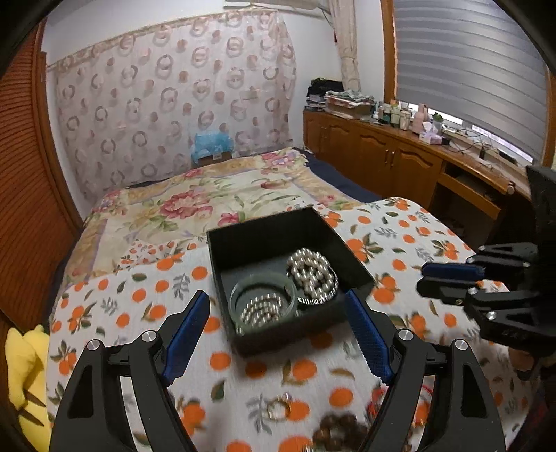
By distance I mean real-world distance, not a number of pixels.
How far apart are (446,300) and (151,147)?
6.869 feet

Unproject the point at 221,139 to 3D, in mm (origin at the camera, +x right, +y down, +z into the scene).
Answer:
(-515, -888, 1780)

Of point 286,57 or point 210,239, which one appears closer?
point 210,239

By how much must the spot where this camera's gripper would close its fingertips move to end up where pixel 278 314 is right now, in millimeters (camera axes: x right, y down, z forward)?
(1, 43, 72)

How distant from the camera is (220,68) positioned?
140.7cm

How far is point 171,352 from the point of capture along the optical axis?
0.220ft

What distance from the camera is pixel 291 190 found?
3.300ft

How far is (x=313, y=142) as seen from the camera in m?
2.052

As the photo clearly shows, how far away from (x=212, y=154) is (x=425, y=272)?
6.162 feet

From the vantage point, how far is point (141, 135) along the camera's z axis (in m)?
1.445

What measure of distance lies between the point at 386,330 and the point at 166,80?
6.791 feet

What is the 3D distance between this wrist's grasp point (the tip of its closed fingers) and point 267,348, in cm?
7.7

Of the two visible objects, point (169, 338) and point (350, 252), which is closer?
point (169, 338)

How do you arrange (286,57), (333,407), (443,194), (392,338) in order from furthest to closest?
(286,57)
(443,194)
(333,407)
(392,338)

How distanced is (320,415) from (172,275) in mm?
230

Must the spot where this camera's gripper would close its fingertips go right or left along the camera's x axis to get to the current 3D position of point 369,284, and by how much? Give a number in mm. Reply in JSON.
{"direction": "right", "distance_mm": 78}

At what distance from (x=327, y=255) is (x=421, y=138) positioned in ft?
4.385

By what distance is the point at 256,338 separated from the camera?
0.485ft

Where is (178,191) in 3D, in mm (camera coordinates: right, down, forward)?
(-548, -250, 1076)

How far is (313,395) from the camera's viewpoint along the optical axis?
14.4 centimetres

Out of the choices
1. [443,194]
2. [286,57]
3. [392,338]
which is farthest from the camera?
[286,57]

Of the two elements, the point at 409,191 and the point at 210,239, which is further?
the point at 409,191

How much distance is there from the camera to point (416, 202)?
46.33 inches

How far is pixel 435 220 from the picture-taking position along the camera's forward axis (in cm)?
32.6

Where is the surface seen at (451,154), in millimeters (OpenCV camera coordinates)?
(1018, -479, 877)

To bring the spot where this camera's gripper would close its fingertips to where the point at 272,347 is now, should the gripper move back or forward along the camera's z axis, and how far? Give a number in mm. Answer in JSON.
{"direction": "forward", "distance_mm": 44}

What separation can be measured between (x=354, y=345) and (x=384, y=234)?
0.613 feet
